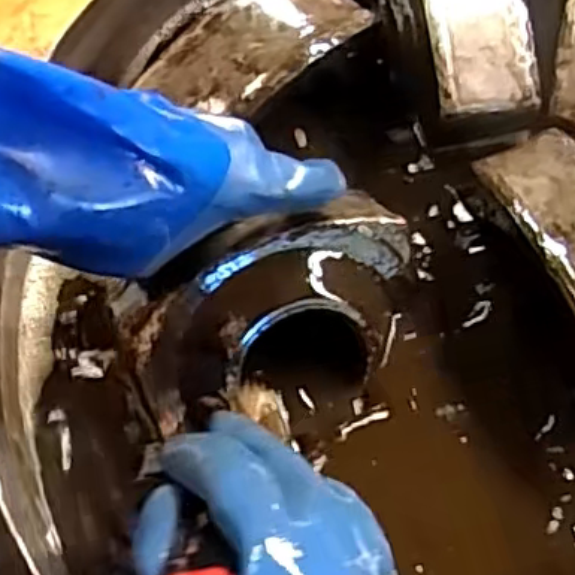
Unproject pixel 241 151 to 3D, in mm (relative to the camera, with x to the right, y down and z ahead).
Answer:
(-21, -61, 388)

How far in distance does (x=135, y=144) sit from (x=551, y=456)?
0.27 metres

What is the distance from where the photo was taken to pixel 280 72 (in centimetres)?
45.7

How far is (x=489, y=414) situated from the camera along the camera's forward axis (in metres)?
0.46

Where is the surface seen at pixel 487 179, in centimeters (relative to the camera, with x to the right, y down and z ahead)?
(10.9, -5.8, 46.6)

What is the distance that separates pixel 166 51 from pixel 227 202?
12.5 centimetres

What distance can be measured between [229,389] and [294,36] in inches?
7.60

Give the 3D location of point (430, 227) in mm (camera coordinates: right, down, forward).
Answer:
(84, -35, 502)

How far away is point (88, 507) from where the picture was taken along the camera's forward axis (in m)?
0.45

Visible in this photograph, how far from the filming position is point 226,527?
1.064ft

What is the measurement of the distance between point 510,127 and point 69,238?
269mm

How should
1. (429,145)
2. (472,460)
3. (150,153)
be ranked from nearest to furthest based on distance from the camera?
(150,153) < (472,460) < (429,145)

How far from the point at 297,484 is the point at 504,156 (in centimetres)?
23.2

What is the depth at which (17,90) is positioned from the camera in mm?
317

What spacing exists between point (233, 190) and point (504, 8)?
0.21 m

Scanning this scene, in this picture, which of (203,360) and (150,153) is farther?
(203,360)

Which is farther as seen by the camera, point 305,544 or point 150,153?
point 150,153

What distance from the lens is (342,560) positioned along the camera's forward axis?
324mm

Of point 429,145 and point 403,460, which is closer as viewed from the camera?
point 403,460

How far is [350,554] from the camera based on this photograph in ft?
1.08

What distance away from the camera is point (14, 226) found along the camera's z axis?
353mm

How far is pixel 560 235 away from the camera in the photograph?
443 millimetres

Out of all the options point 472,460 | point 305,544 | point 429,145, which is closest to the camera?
point 305,544
